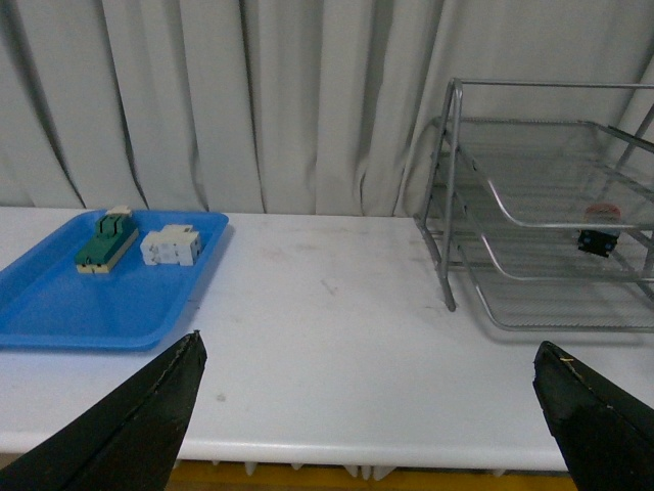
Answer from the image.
**Question:** Can the hand, opened 3.8cm, get around the white circuit breaker at pixel 176,244? Answer in JSON.
**Answer:** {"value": false}

**Question:** What is the true 3D distance from the white circuit breaker at pixel 176,244 to the blue tray at pixel 53,306 in cm? A rough figure will do. Answer in JSON.
**Answer:** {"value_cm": 18}

**Question:** Looking at this photo, what's the depth of the blue tray at pixel 53,306 in cm? A rough figure will do. Answer in JSON.
**Answer:** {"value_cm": 54}

